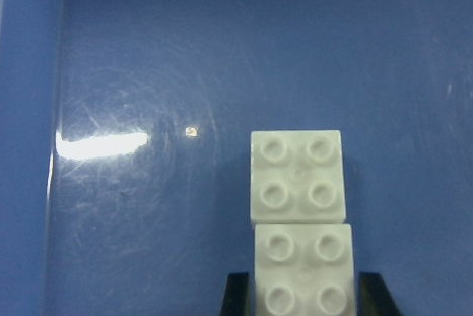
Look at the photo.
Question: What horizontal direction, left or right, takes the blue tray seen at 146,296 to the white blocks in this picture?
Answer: right

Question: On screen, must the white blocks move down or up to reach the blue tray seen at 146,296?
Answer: down

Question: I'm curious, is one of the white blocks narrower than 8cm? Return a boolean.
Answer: true

